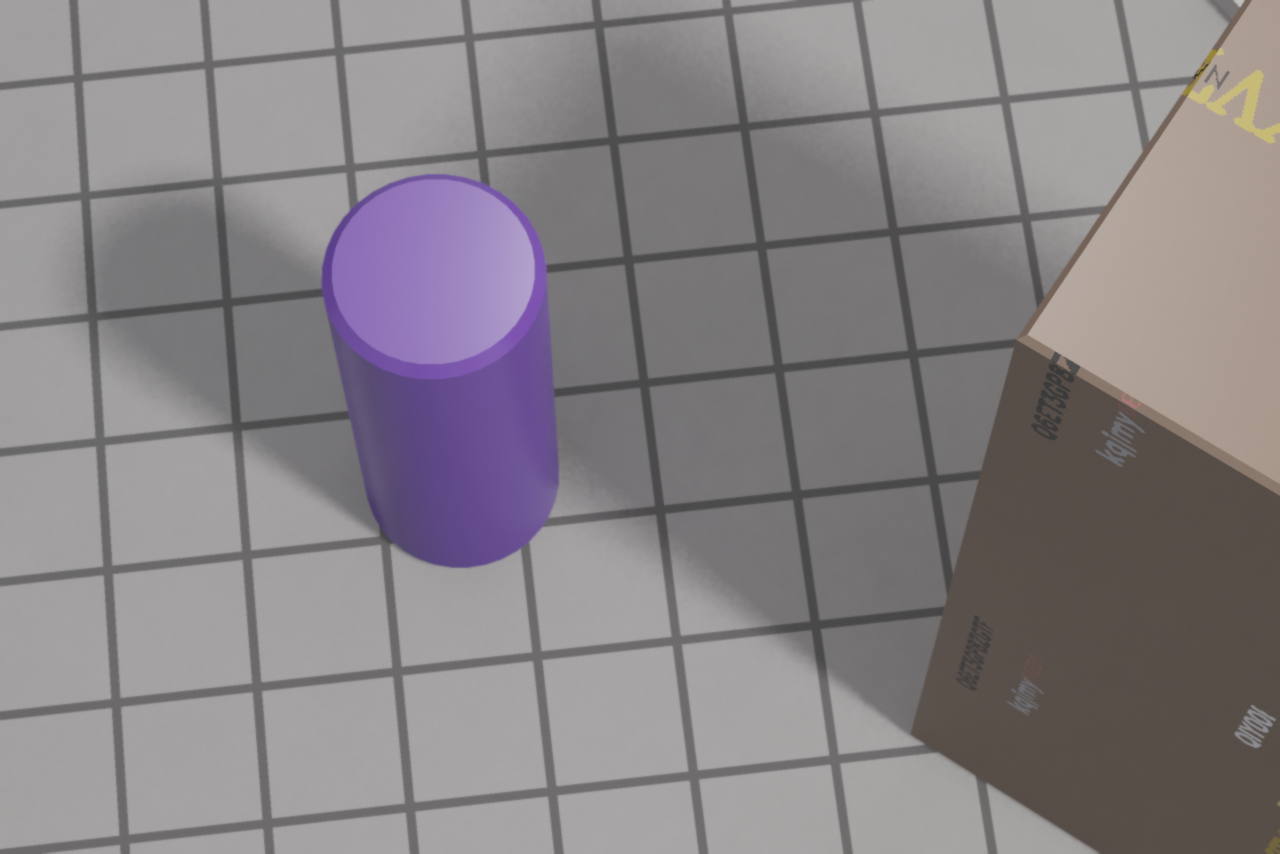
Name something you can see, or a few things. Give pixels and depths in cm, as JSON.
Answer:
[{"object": "cylinder", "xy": [446, 366], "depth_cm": 43.0}]

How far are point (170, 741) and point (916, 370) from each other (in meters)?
0.127

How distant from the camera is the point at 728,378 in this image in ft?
1.683

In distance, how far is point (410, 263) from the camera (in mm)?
435

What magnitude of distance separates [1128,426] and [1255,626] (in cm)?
3.8

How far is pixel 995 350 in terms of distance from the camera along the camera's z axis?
1.689 feet

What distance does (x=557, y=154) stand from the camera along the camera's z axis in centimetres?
52.7

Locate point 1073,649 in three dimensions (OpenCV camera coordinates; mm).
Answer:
(55, 28, 421)

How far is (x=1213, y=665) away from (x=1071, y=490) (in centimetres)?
3.4

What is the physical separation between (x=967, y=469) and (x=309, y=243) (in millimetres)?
109

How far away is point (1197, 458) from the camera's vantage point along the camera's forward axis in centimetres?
35.1

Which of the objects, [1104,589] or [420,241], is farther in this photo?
[420,241]

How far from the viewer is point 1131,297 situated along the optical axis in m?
0.354

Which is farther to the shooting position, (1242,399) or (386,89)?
(386,89)

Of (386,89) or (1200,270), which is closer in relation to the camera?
(1200,270)

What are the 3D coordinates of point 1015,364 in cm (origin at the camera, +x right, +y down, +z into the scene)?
(4.1, -0.7, 35.8)

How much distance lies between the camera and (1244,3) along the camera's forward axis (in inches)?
14.46

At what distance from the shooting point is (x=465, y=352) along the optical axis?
0.431 metres
